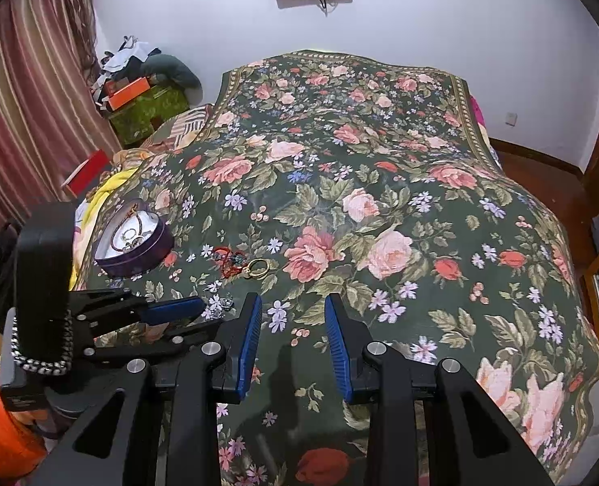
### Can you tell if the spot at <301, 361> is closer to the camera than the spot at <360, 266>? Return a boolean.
true

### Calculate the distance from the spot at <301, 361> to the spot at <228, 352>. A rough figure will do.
77mm

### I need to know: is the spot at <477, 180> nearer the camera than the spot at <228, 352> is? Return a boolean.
false

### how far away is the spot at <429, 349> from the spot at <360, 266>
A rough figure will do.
82mm

